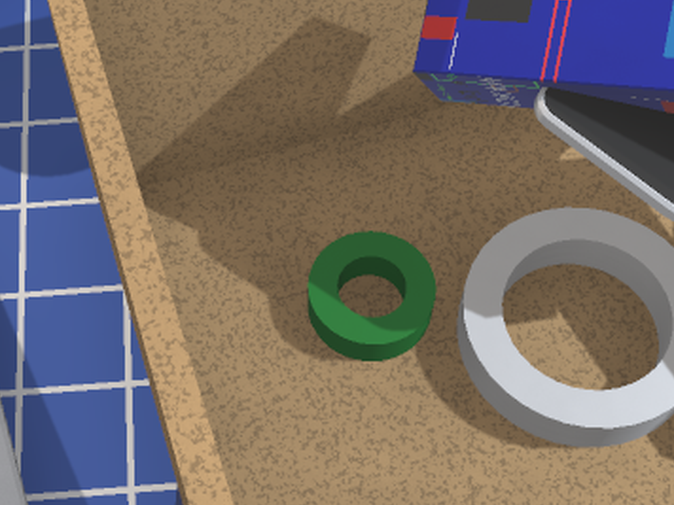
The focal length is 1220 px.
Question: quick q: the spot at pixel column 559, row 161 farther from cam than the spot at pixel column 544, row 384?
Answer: yes

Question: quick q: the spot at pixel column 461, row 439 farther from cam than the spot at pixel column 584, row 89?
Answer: yes

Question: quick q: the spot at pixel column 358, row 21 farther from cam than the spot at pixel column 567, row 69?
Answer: yes

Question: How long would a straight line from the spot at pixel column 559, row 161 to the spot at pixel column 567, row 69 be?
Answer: The distance from the spot at pixel column 559, row 161 to the spot at pixel column 567, row 69 is 16.2 cm.

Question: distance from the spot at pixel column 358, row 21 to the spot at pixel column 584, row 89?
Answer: The distance separating the spot at pixel column 358, row 21 and the spot at pixel column 584, row 89 is roughly 12.5 cm.

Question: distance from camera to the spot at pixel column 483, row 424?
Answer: The photo places the spot at pixel column 483, row 424 at a depth of 55.9 cm.

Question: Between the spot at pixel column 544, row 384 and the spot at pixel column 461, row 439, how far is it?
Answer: The direct distance between the spot at pixel column 461, row 439 and the spot at pixel column 544, row 384 works out to 4.5 cm.

